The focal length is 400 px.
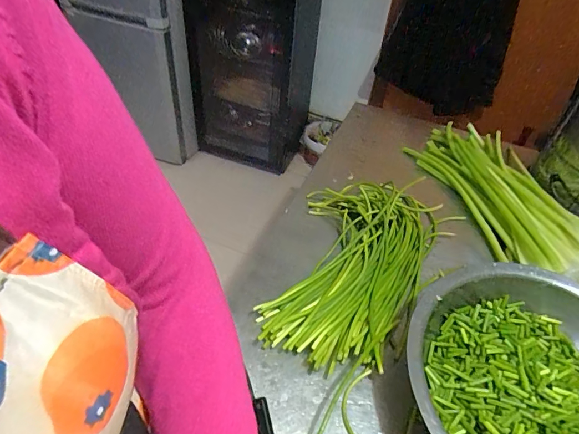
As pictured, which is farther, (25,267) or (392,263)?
(392,263)

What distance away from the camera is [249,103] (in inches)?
81.90

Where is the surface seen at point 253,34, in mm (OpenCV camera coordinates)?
(-159, -813, 1781)

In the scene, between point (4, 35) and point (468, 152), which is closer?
point (4, 35)

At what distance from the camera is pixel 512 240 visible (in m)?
0.776

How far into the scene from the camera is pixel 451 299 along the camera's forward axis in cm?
64.0

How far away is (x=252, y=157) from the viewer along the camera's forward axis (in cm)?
216.7

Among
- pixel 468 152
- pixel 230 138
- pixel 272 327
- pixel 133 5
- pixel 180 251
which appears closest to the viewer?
pixel 180 251

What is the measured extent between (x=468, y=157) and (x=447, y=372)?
1.744ft

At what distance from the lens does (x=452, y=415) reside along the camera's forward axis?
521 mm

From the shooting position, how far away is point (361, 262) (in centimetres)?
70.2

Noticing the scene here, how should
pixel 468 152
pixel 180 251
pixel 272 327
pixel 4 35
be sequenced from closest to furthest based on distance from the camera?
pixel 4 35, pixel 180 251, pixel 272 327, pixel 468 152

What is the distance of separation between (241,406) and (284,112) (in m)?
1.883

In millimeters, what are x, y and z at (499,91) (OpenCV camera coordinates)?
(745, -444, 1414)

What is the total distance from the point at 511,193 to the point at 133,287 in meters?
0.771

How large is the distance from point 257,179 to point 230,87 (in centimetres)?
49.6

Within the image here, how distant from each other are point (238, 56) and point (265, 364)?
1.652 meters

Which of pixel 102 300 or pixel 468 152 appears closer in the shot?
pixel 102 300

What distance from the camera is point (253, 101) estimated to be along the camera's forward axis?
2071 millimetres

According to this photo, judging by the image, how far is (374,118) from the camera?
1.057 m

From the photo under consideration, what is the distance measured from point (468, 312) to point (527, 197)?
311mm

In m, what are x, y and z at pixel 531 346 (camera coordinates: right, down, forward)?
(0.350, 0.188, 0.584)

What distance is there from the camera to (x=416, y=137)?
1.036 metres
